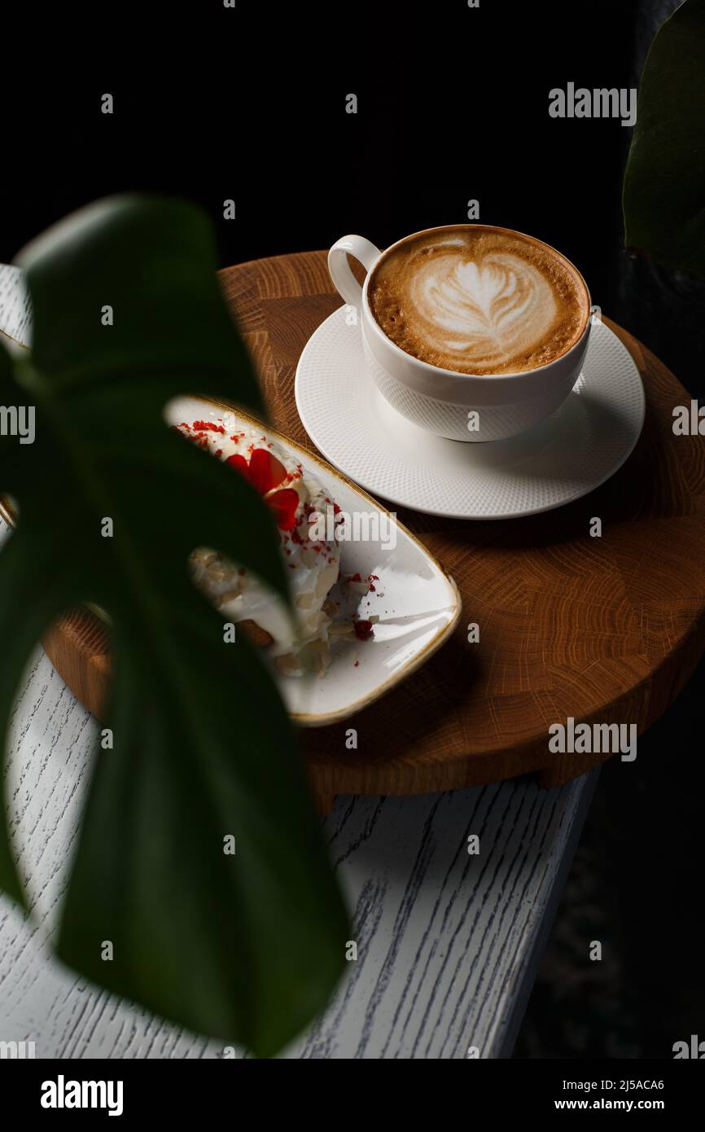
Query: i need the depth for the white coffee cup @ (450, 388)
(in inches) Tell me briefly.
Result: 29.7 in from the camera.
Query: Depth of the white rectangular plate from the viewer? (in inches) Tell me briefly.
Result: Maybe 28.9 in.
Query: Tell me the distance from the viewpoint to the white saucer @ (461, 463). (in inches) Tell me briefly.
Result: Depth: 31.3 in.
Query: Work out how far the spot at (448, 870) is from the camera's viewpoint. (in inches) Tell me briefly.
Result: Roughly 29.2 in.
